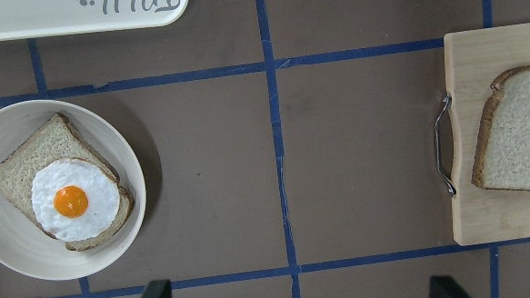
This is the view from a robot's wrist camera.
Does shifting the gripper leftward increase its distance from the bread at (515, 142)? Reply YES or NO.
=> YES.
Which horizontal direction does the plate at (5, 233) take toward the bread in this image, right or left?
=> right
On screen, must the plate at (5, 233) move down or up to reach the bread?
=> up
